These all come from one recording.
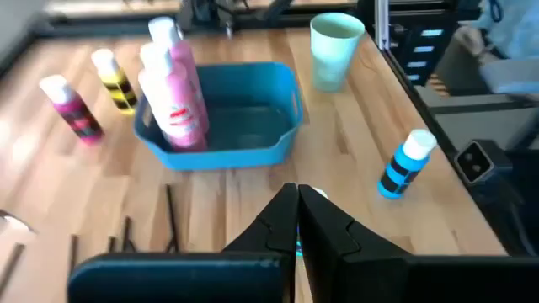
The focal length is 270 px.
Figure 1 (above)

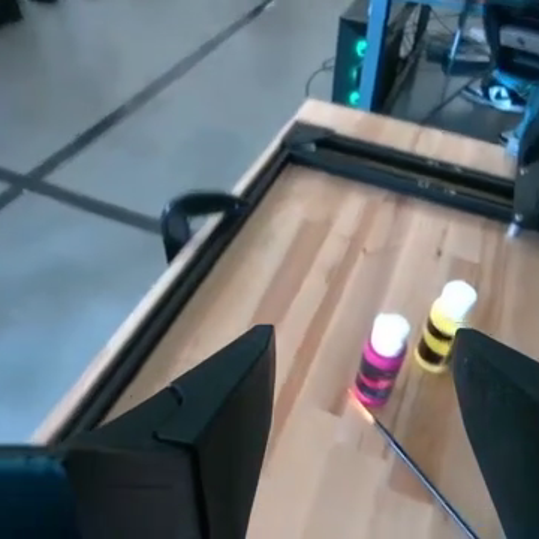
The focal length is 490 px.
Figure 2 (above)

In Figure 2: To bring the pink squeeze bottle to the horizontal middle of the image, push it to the left.
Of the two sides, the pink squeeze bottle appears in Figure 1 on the left.
